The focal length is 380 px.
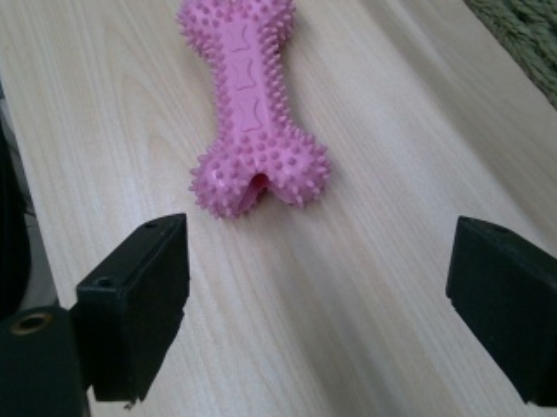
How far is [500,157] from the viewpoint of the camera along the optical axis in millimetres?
166

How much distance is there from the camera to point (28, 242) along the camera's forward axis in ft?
0.88

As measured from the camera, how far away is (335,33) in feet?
0.65

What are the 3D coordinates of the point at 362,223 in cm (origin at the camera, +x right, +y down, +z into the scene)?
(3.7, 0.6, 16.6)

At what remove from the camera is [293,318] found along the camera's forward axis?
0.516 feet

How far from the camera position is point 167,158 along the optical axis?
18.8 cm

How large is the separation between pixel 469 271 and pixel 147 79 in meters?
0.18

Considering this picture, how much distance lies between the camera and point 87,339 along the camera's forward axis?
0.07 metres

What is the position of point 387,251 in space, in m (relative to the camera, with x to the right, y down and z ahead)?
(0.046, 0.018, 0.161)

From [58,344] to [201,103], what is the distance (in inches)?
6.20

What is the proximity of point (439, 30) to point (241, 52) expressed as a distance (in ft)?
0.34

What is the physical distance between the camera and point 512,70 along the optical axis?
0.18m

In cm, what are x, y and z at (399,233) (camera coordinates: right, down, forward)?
(5.2, 1.1, 16.2)

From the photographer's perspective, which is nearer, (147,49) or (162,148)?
(162,148)

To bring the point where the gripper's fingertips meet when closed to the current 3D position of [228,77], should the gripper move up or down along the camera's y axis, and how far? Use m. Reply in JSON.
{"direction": "up", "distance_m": 0.064}

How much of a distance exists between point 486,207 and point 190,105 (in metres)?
0.15

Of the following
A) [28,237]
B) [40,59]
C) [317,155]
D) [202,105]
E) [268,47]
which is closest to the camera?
[317,155]

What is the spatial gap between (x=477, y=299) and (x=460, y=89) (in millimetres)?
128

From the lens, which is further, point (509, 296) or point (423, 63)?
point (423, 63)

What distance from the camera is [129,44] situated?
21.4 centimetres

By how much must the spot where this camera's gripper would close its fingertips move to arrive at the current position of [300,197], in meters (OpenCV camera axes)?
(-0.001, -0.011, 0.039)

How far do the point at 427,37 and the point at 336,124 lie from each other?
0.07 m

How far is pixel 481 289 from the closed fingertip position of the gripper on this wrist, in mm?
47

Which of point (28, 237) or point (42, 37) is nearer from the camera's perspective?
point (42, 37)

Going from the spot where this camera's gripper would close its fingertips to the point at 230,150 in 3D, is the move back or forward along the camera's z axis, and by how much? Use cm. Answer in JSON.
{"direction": "forward", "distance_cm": 4.0}

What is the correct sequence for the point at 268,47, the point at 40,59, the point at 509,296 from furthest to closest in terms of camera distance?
1. the point at 40,59
2. the point at 268,47
3. the point at 509,296

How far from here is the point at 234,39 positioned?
0.563ft
